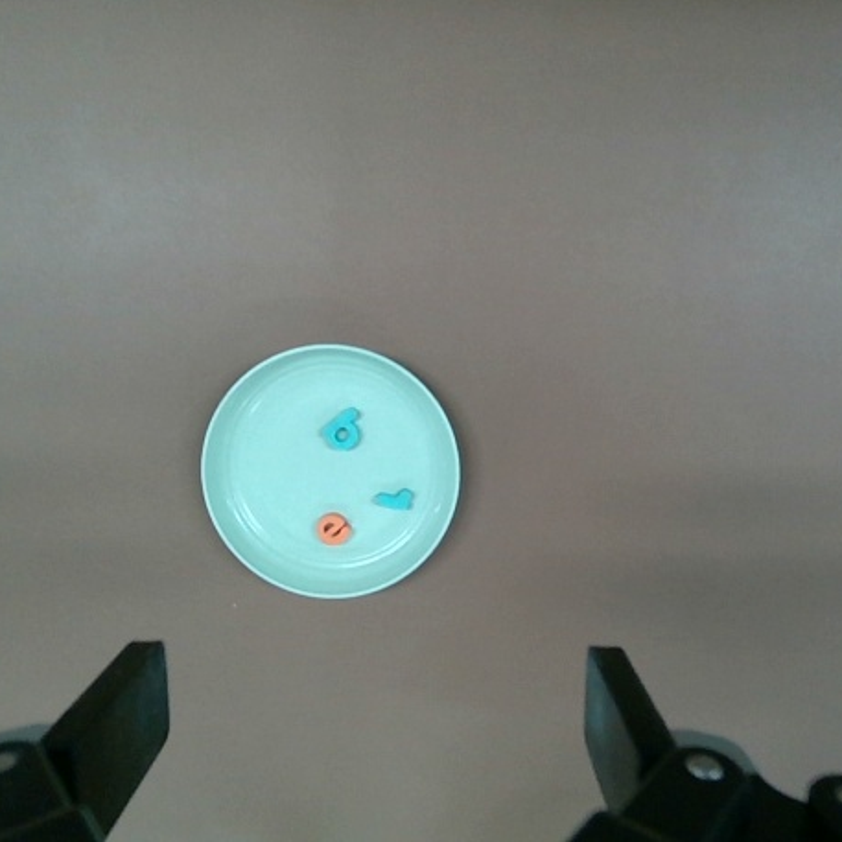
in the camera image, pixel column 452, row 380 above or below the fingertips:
above
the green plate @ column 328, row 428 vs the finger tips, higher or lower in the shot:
higher
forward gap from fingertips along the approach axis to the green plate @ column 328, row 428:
39.8 cm
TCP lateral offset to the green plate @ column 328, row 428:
6.5 cm left
